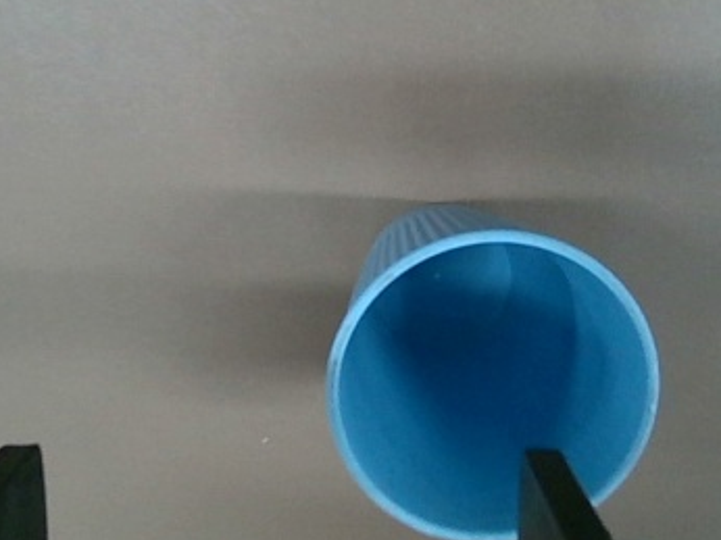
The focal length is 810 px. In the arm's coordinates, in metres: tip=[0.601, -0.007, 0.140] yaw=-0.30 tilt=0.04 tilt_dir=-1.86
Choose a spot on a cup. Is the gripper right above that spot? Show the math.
Cup: at (492, 378)
Going straight down, the gripper lands at: (303, 311)
Error right in the image ≈ 0.064 m
Error up in the image ≈ -0.016 m
Image right, in the arm's axes = (cos(yaw), sin(yaw)) = (cos(-0.30), sin(-0.30)) = (0.955, -0.296)
Image up, in the arm's axes = (-sin(yaw), cos(yaw)) = (0.296, 0.955)
Move = error right × image right + error up × image up = 0.064 × (0.955, -0.296) + (-0.016) × (0.296, 0.955) = (0.056, -0.034) m
New position = tip + move = (0.601, -0.007) + (0.056, -0.034) = (0.657, -0.041) m
Distance to move = √(0.056² + (-0.034)²) = 0.066 m
Lined up (within 0.02 m)? 0.066 ≥ 0.02, so no
